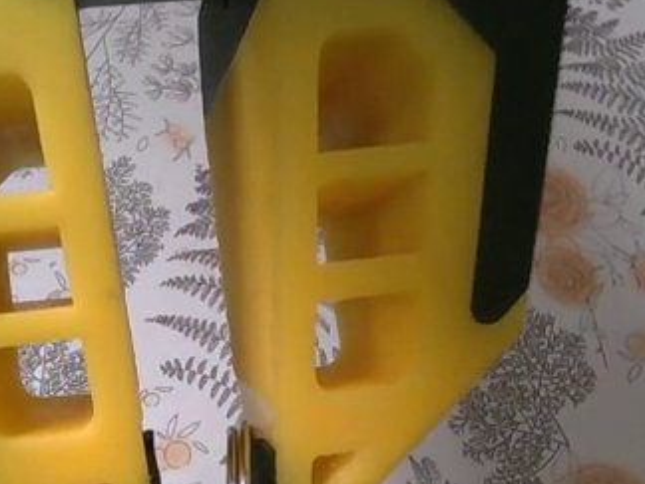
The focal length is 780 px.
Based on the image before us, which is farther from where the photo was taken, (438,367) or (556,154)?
(556,154)

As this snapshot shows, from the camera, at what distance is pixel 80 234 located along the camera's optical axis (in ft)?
0.217

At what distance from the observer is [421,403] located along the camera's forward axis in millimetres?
81

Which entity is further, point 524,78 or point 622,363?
point 622,363

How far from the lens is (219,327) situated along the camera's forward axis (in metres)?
0.318

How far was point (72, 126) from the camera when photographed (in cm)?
6.4

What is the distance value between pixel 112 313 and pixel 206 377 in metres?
0.242

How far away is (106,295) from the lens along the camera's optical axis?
68mm

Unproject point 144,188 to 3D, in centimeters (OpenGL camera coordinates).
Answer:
(-8.1, 2.4, -35.0)

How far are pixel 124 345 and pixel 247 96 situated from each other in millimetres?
27

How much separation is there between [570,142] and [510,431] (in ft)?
0.521

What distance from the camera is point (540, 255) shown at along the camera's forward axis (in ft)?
1.194

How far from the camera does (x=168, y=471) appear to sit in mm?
281

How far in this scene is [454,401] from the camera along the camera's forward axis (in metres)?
0.083

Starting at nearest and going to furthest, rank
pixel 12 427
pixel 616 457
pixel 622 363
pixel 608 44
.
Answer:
pixel 12 427, pixel 616 457, pixel 622 363, pixel 608 44

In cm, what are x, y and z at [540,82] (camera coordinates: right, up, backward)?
(1.9, 1.4, -7.5)

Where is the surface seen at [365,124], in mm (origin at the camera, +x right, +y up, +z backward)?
(4, 12, -87)

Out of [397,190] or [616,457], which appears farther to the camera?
[616,457]

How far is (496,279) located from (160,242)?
27.1 centimetres

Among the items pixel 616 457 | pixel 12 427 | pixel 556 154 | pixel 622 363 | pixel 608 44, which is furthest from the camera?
pixel 608 44

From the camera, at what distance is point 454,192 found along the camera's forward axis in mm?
76

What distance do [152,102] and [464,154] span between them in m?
0.324

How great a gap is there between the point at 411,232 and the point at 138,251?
267mm
